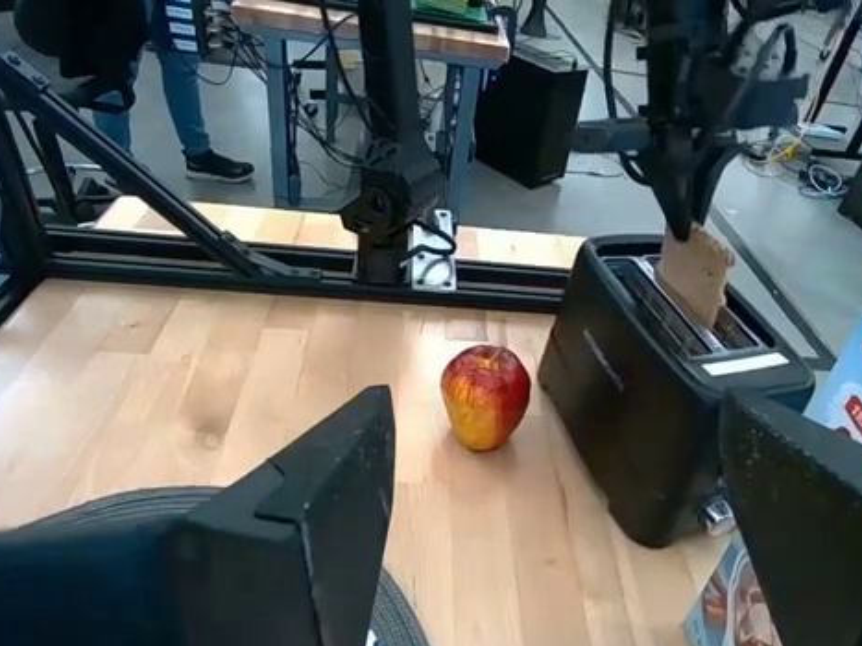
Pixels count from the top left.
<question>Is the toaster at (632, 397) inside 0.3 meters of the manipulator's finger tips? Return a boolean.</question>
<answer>false</answer>
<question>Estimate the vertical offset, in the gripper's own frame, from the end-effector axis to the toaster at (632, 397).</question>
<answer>down: 0.161 meters</answer>
